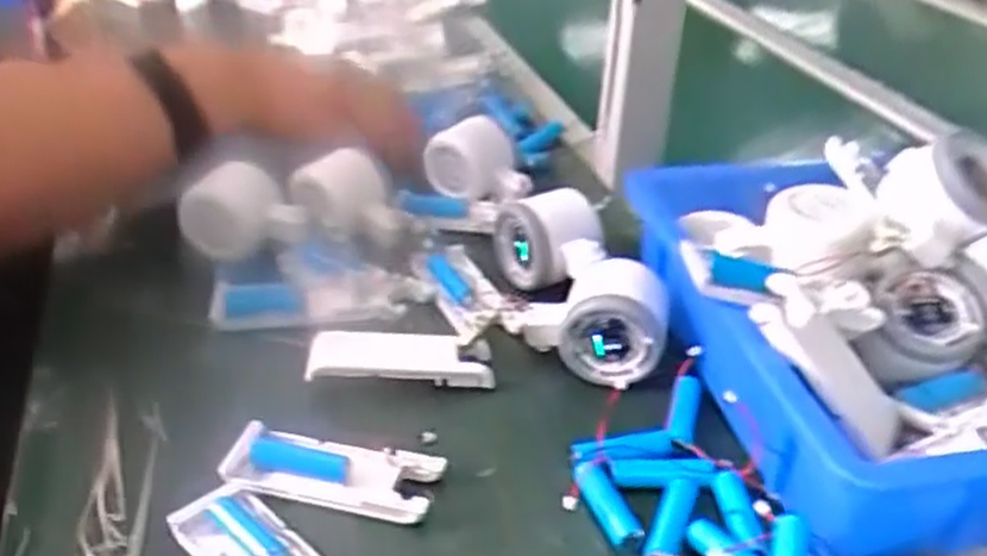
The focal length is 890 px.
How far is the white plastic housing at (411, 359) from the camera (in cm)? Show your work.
Opposite edges: (306, 360), (492, 368)
Actual span ~ 10.6 cm
Span in pixels = sqrt((492 - 306)**2 + (368 - 360)**2) = 186 px
Distance from the camera = focal length * actual span / span in pixels = 890 * 10.6 / 186 = 50.7 cm
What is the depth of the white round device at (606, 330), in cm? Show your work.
Opposite edges: (612, 257), (612, 386)
Actual span ~ 7.5 cm
Span in pixels = 386 - 257 = 129 px
Distance from the camera = focal length * actual span / span in pixels = 890 * 7.5 / 129 = 51.7 cm
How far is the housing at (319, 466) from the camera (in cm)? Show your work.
Opposite edges: (221, 460), (431, 502)
Actual span ~ 10.7 cm
Span in pixels = sqrt((431 - 221)**2 + (502 - 460)**2) = 214 px
Distance from the camera = focal length * actual span / span in pixels = 890 * 10.7 / 214 = 44.5 cm
